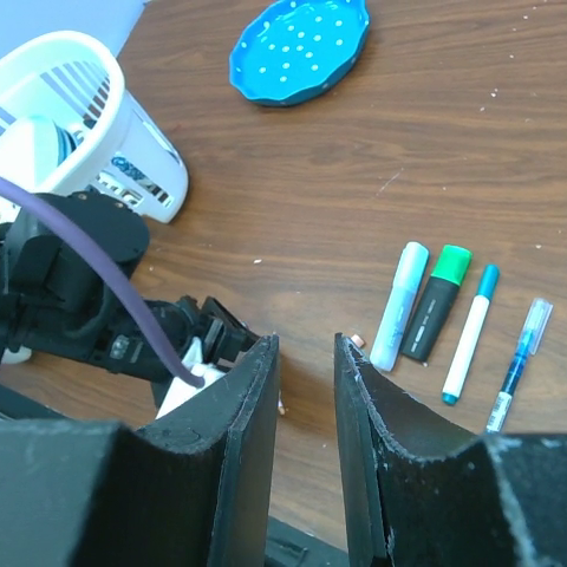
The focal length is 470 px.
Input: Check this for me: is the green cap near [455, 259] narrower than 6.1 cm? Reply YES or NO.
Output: YES.
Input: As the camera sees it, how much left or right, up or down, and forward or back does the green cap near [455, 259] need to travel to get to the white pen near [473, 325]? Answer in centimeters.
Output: Right: 0.9 cm; down: 5.6 cm; back: 1.8 cm.
